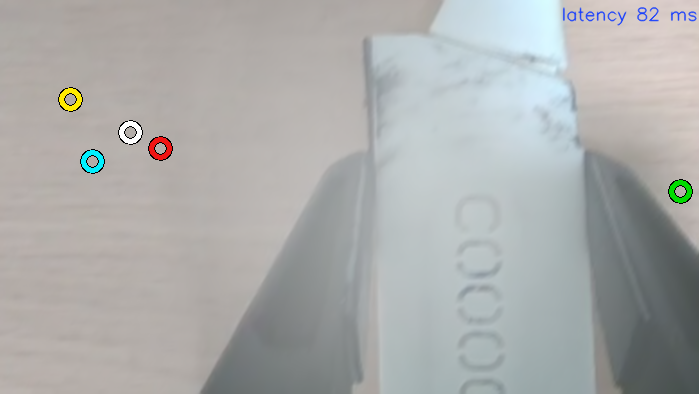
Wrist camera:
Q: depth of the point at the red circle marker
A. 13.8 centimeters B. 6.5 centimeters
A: A
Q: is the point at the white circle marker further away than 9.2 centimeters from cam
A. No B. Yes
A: B
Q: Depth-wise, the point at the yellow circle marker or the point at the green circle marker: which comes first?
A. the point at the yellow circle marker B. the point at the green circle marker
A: B
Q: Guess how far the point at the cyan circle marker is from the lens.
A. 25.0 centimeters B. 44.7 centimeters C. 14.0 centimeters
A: C
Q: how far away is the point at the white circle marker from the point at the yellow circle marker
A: 1.7 centimeters
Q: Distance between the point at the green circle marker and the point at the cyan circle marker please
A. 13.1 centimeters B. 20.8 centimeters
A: A
